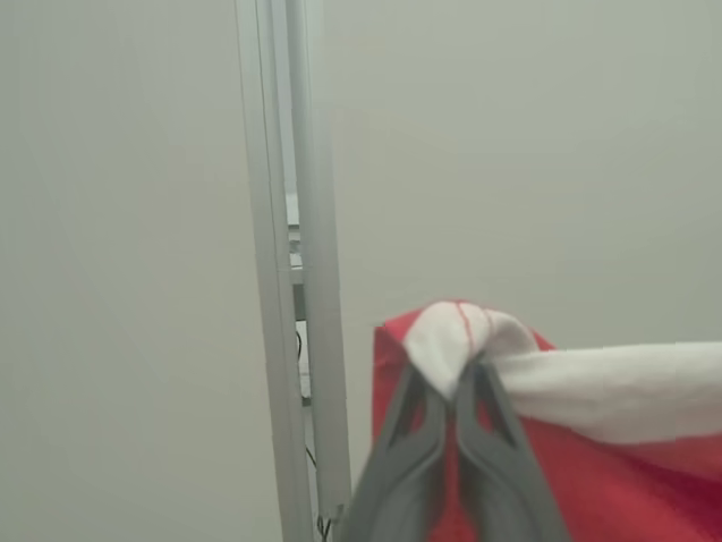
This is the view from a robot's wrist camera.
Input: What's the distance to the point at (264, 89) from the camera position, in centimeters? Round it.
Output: 49
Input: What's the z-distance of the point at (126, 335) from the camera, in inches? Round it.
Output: 20
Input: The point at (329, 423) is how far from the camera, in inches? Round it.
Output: 22
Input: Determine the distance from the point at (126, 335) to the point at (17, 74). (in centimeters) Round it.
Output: 21
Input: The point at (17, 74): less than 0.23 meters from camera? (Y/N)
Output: N
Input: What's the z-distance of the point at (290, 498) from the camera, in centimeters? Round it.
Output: 56
